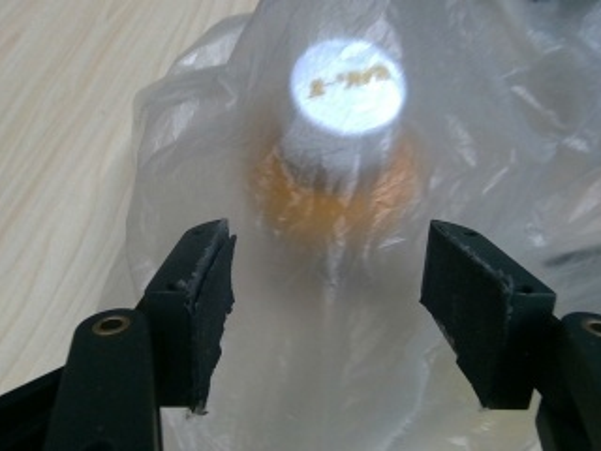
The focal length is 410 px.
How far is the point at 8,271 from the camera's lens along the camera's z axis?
0.805 ft

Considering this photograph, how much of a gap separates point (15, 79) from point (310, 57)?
291mm

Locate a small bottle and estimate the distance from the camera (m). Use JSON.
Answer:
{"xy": [342, 158], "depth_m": 0.108}

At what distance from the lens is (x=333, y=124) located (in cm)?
9.7

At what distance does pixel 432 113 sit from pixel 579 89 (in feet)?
0.372

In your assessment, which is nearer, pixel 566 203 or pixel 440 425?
pixel 440 425

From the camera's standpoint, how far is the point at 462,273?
3.46 inches

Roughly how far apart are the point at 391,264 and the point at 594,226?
0.138 meters

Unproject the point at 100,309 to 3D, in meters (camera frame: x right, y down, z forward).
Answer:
(-0.120, 0.050, 0.240)

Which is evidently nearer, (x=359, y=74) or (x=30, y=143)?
(x=359, y=74)

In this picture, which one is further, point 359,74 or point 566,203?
point 566,203

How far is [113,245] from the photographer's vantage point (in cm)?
25.4

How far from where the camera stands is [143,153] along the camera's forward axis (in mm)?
271

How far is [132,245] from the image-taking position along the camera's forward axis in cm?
25.3

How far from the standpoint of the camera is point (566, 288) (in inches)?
9.90

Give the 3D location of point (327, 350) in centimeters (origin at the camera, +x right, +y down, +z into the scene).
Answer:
(1.5, 7.1, 23.1)

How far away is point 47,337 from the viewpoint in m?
0.234

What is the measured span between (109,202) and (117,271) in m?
0.048
